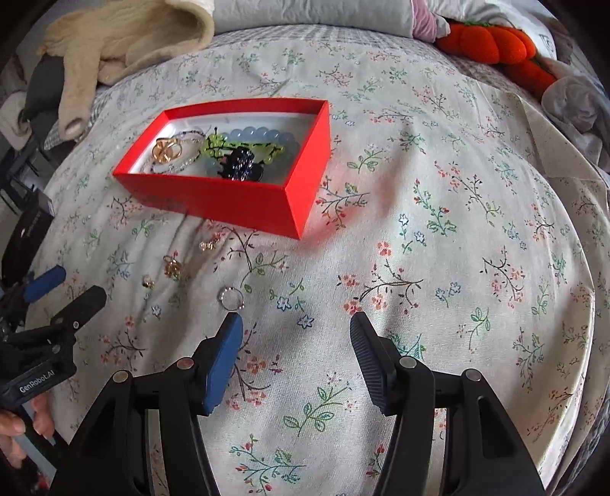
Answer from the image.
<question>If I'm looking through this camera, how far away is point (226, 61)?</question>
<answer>The camera is 310 millimeters from point (226, 61).</answer>
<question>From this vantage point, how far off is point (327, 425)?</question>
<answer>Depth: 110 millimeters.</answer>
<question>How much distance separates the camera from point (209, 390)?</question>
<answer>It's 67 millimeters away.</answer>
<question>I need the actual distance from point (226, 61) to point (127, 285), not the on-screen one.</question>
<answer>Just about 419 millimeters.</answer>
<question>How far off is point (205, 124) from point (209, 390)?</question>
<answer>Around 218 millimeters.</answer>
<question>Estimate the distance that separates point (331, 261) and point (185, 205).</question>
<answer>Best guess: 123 millimeters.</answer>
